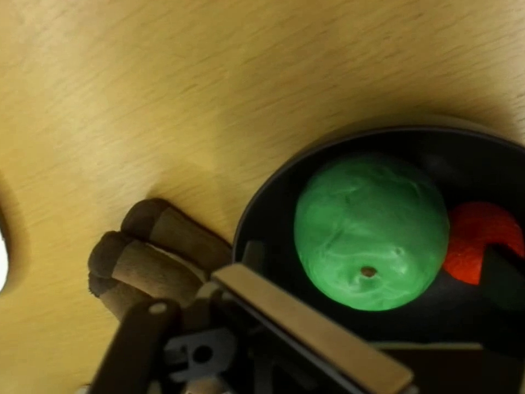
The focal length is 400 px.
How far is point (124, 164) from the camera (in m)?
0.27
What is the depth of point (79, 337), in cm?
38.8
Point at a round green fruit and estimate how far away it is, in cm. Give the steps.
Pixel: (372, 235)
Edge pixels: (295, 214), (446, 251)
Span in pixels = sqrt((446 - 295)^2 + (251 - 214)^2) = 155 px
Actual span ≈ 7.2 cm
Depth = focal length * actual span / span in pixels = 400 * 7.2 / 155 = 18.6 cm
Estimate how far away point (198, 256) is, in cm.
26.6
